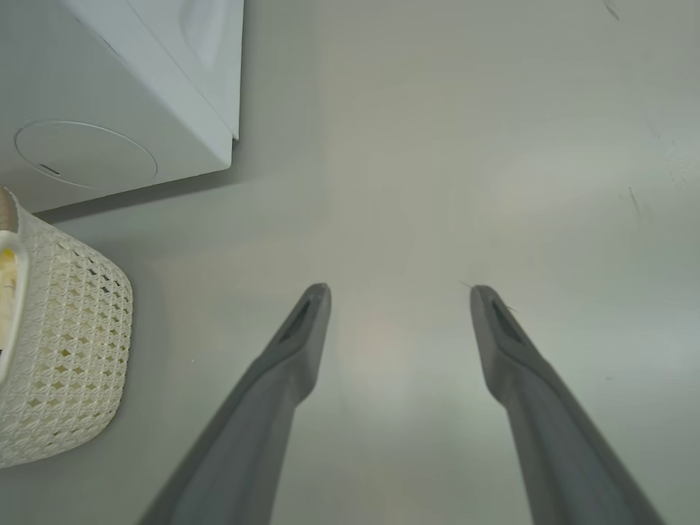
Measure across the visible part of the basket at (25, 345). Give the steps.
Actual size ≈ 19.7 cm
Opposite edges: (25, 211), (25, 462)
Size in pixels = 462 − 211 = 251 px
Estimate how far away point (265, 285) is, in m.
0.367
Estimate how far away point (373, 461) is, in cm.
30.6
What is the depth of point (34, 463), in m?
0.336
